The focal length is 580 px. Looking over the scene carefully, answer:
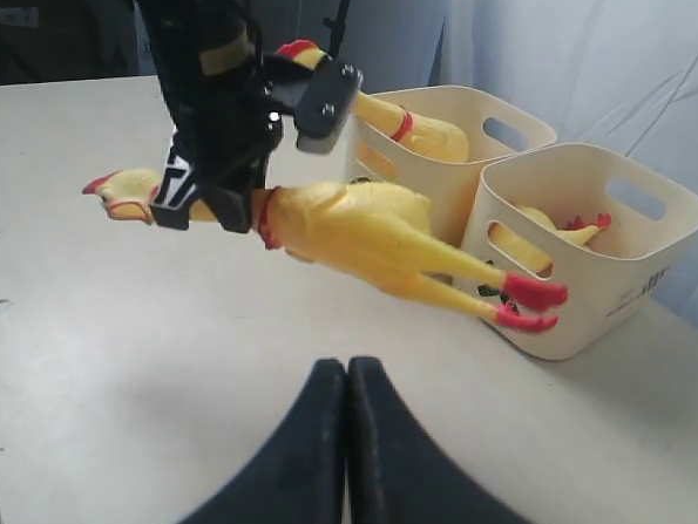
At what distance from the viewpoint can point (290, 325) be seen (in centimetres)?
56.6

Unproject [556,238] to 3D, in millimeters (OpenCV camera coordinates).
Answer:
(182, -21, 509)

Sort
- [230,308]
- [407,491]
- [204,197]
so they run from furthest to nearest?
[230,308]
[204,197]
[407,491]

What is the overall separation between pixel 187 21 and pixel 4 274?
0.377 metres

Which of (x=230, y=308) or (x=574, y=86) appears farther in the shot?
(x=574, y=86)

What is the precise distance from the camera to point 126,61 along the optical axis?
176.7 centimetres

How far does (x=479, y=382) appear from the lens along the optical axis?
549mm

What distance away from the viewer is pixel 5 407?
0.444 m

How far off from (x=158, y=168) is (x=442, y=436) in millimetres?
497

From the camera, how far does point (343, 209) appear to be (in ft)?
1.115

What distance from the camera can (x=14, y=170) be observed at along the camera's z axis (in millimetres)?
692

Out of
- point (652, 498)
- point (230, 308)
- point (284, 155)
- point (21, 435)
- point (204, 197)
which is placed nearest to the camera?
point (204, 197)

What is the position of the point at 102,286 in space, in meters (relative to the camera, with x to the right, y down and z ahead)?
(-0.239, 0.024, 0.563)

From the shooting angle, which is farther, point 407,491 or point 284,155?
point 284,155

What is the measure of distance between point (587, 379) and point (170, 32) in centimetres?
49.0

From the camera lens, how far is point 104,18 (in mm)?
1771

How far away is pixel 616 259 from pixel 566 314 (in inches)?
2.93

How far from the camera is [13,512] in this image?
38.5cm

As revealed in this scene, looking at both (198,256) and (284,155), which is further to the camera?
(284,155)

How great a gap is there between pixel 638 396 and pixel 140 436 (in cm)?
45.8

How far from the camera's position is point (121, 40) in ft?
5.703

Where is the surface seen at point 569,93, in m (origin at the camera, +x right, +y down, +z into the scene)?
(0.341, -0.261, 0.894)

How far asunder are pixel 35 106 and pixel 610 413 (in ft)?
2.721
